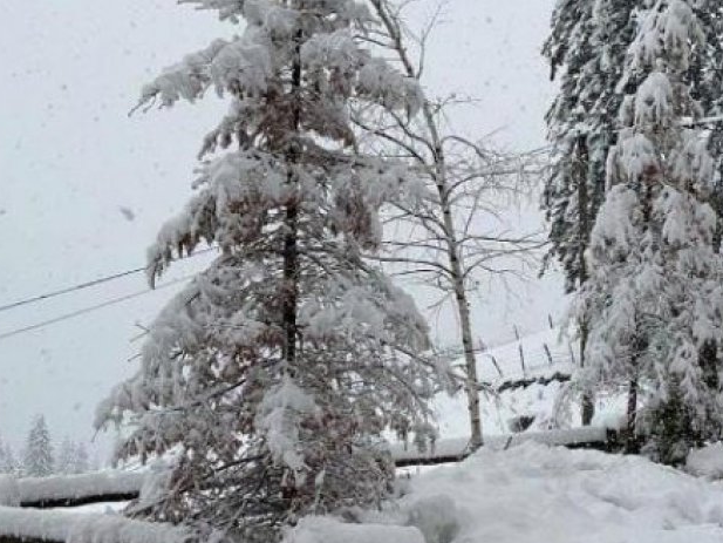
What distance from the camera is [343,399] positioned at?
697 cm

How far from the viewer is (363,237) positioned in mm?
7475

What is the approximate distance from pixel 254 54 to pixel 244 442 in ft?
10.6

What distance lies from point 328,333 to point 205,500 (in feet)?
5.59

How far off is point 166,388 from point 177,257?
1.18 meters

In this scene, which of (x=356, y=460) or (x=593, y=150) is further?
(x=593, y=150)

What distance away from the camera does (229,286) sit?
7211mm

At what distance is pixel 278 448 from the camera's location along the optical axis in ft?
20.2

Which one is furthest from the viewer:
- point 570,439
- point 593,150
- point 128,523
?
point 593,150

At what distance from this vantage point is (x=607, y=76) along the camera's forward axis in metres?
22.9

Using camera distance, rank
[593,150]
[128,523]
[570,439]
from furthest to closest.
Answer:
[593,150], [570,439], [128,523]

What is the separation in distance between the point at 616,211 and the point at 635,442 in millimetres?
3301

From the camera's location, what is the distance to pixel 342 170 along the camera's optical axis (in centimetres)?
738

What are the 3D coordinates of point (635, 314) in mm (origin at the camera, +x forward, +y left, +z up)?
(12297, -3893, -617)

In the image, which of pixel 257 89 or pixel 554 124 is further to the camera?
pixel 554 124

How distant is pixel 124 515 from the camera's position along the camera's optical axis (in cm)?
731

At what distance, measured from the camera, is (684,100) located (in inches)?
512

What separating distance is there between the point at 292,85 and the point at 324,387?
2.55 m

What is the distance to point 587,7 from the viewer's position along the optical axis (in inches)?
917

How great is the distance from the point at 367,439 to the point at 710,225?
743 cm

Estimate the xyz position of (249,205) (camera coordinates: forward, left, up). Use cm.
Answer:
(693, 88, 51)

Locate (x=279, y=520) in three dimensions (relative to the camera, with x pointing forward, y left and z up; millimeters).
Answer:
(6960, 643, -1953)

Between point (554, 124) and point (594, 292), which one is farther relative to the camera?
point (554, 124)
